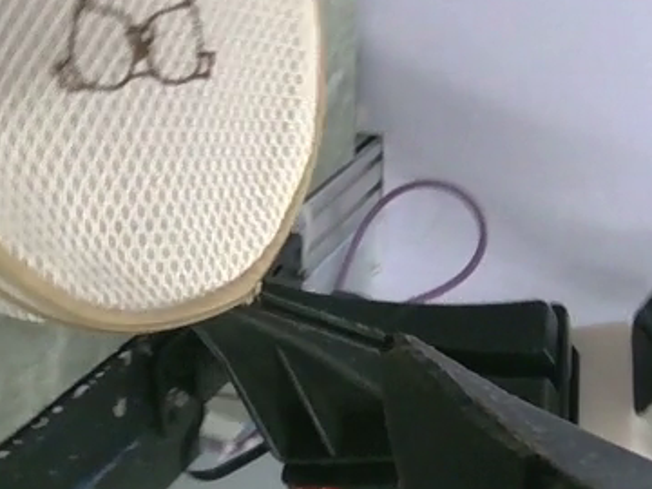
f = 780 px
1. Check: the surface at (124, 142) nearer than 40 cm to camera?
yes
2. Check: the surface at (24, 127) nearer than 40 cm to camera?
yes
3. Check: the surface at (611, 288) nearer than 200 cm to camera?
yes
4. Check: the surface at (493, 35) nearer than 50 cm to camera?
no
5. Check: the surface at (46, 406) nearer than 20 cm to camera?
no
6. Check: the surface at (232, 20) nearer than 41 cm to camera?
yes
